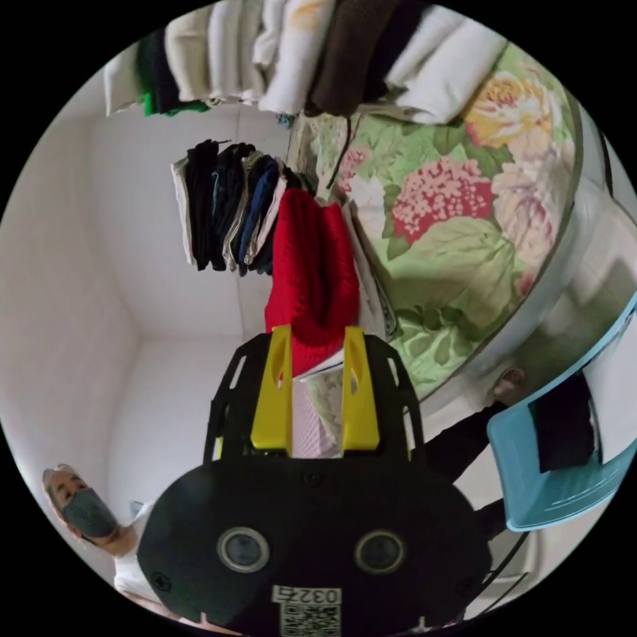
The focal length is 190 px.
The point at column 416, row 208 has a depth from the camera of 124 mm.
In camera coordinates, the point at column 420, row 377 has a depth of 160 mm.
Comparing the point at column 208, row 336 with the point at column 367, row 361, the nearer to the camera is the point at column 367, row 361.
